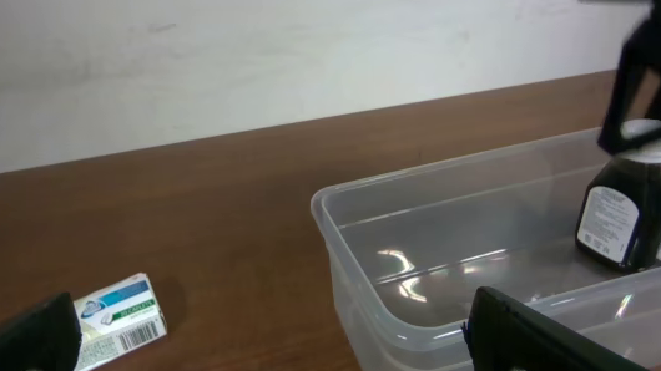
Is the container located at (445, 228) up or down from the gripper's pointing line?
You'd move down.

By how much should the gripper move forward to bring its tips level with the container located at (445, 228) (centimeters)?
19.2 centimeters in the pointing direction.

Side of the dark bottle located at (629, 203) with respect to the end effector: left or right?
Right, judging by the image.

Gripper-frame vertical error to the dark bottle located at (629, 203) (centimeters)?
The gripper should go 7.4 centimeters down.

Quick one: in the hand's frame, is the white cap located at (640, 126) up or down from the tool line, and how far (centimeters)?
Move the gripper 2.1 centimeters down.

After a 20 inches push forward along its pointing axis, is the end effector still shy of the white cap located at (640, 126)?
No.

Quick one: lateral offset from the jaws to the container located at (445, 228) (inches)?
Roughly 5.2 inches to the right.

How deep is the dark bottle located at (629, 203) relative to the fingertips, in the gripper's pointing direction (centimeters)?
Close to 17.4 centimeters.

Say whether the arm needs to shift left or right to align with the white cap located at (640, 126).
The white cap located at (640, 126)? right.

